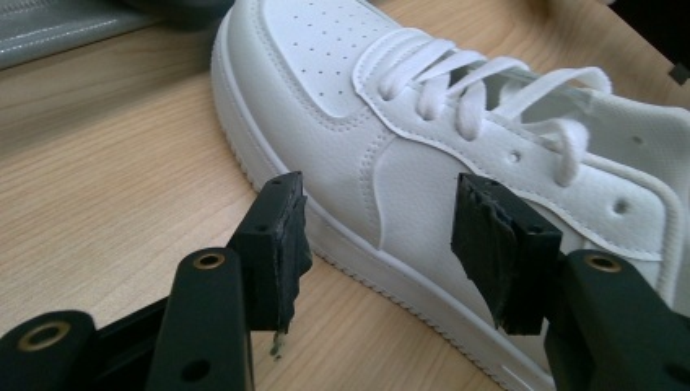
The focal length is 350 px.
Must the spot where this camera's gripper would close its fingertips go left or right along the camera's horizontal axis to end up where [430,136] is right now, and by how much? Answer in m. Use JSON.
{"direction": "right", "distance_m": 0.020}

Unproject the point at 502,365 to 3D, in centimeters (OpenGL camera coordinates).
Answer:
(6.4, -6.9, -14.2)

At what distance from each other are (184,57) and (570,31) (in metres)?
0.384

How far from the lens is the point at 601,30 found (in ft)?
1.310

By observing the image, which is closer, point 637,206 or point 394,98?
point 637,206

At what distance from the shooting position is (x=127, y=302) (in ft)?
0.431

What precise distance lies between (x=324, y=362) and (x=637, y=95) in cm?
40.9

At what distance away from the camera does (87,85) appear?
16.3cm

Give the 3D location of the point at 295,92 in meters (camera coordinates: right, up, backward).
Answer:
(-0.019, 0.040, -0.138)

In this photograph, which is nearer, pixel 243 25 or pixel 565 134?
pixel 565 134

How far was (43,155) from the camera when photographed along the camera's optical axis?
0.143m

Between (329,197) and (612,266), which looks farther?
(329,197)

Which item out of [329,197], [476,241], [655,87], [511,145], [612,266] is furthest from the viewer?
[655,87]

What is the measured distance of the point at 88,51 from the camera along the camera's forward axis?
17.0 centimetres

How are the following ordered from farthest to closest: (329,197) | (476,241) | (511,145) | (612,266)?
(329,197) > (511,145) > (476,241) > (612,266)

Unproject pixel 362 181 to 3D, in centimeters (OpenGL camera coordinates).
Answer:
(0.6, 0.5, -13.3)

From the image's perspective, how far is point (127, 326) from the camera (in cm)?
6.4

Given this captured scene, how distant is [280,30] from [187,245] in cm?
9.7

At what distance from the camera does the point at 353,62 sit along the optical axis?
139 millimetres

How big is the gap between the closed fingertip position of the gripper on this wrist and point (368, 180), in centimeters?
2.2

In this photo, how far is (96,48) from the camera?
0.567 ft

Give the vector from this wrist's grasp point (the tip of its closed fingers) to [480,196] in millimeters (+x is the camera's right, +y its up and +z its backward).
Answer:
(24, 2, 24)

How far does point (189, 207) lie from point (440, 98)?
0.371 ft

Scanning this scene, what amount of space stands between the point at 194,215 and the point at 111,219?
1.22 inches

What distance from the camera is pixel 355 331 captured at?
156 mm

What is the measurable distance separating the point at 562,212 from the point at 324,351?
4.10 inches

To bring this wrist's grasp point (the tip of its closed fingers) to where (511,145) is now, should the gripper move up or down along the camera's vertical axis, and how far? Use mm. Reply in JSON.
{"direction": "up", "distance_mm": 18}
